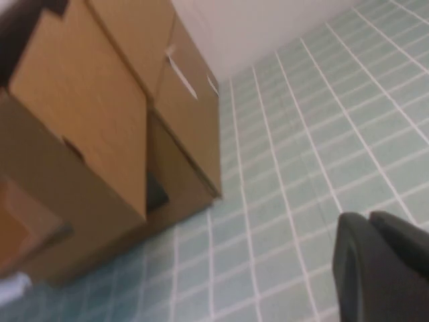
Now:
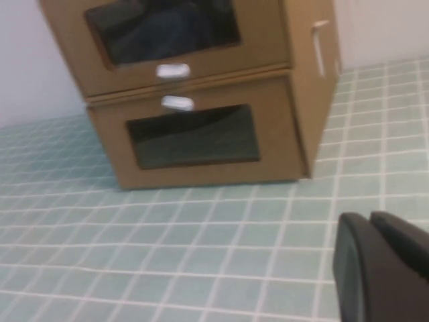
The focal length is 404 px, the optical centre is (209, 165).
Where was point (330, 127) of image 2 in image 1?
[223, 141]
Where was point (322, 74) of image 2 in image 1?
[196, 97]
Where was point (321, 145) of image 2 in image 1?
[221, 161]
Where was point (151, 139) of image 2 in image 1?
hidden
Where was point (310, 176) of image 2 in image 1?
[220, 195]
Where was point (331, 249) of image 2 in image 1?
[256, 259]
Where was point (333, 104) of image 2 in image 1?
[221, 119]
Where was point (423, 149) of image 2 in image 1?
[303, 131]
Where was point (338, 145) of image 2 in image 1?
[235, 156]
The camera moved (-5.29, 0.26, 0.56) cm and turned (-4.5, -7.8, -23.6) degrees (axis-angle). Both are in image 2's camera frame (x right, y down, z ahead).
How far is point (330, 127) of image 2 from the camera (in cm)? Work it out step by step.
In image 1: (223, 141)
Lens distortion: small
Corrected for the turn = (223, 141) rotated by (4.5, 7.8, 23.6) degrees = (293, 128)
Shift in x = 293 - 330 = -37 px
Pixels from centre = 293 - 209 = 84 px
Depth = (focal length * move right - pixels from centre * move ahead) / shift = (404 * (-5.29) - 84 * 0.56) / (-37) = (-2137.16 - 47.04) / (-37) = -2184.2 / (-37) = 59.0 cm
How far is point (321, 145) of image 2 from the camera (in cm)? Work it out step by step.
In image 1: (221, 161)
Lens distortion: small
Corrected for the turn = (221, 161) rotated by (4.5, 7.8, 23.6) degrees = (282, 146)
Shift in x = 282 - 321 = -39 px
Pixels from centre = 282 - 209 = 73 px
Depth = (focal length * move right - pixels from centre * move ahead) / shift = (404 * (-5.29) - 73 * 0.56) / (-39) = (-2137.16 - 40.88) / (-39) = -2178.04 / (-39) = 55.8 cm
